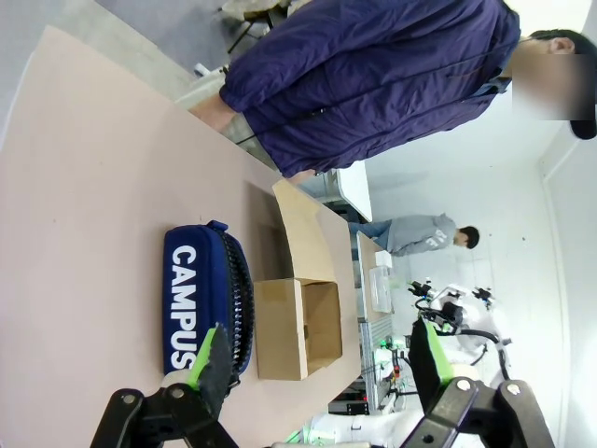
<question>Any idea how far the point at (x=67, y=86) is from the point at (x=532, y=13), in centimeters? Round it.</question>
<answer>About 274 cm.</answer>
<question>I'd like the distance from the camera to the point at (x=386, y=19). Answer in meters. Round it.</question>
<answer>About 0.49 m.</answer>
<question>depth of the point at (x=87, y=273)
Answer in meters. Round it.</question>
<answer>About 0.31 m.</answer>
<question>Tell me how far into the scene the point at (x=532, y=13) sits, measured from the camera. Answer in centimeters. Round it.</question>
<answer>About 164 cm.</answer>
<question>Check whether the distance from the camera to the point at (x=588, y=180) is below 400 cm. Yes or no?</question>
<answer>Yes.</answer>
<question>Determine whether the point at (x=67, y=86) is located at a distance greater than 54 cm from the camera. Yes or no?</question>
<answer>No.</answer>
